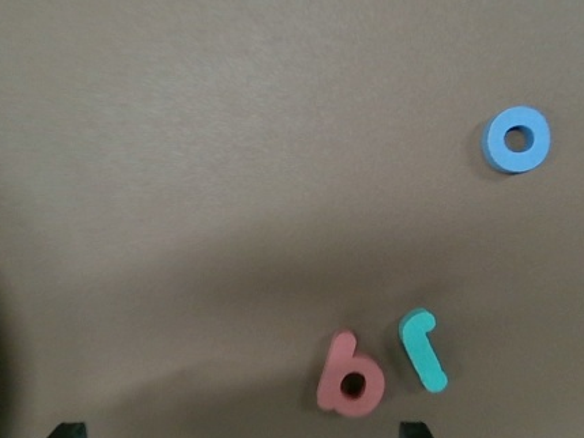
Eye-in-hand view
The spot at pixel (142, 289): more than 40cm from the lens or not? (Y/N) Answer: N.
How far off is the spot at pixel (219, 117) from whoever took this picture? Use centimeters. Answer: Estimated at 20.6cm.
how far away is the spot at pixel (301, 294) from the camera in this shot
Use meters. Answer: Looks like 0.211m.
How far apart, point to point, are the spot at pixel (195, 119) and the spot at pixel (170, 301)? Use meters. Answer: Estimated: 0.073m.
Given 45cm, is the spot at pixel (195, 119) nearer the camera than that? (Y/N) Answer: Y.
